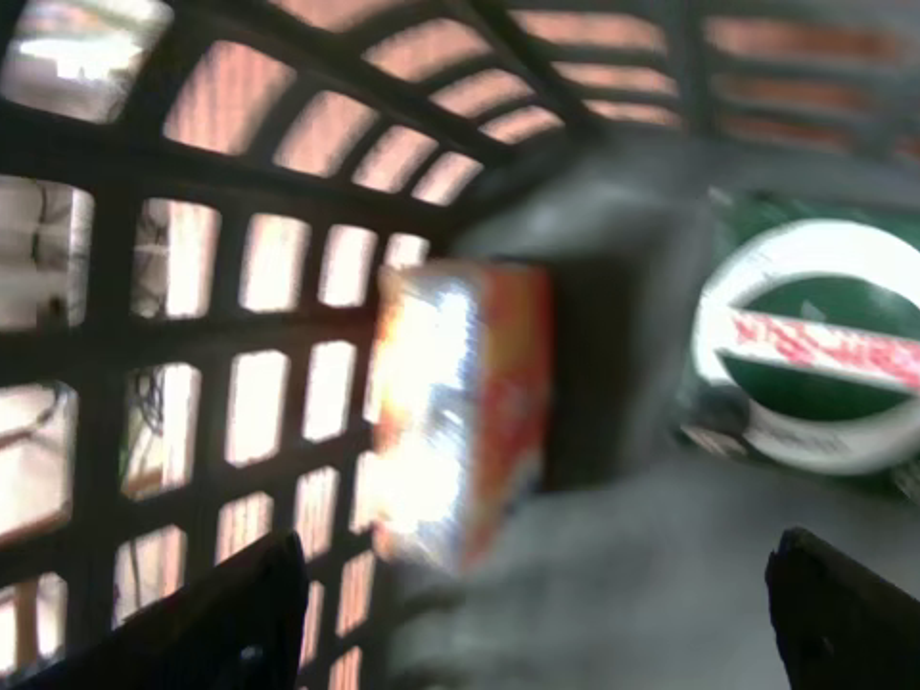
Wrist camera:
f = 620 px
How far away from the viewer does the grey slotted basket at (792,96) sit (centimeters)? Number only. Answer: 11.6
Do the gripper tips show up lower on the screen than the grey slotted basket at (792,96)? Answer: yes
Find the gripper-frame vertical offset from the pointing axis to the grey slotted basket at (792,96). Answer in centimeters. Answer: up 6.3
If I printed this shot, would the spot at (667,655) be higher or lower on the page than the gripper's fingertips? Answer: lower
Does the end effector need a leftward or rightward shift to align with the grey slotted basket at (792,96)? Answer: right
